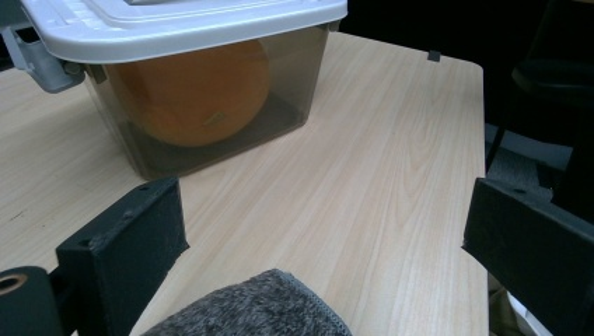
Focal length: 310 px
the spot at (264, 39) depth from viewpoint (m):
0.246
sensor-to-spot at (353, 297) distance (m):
0.208
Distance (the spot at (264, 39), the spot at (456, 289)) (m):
0.239
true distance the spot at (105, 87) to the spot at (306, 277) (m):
0.186
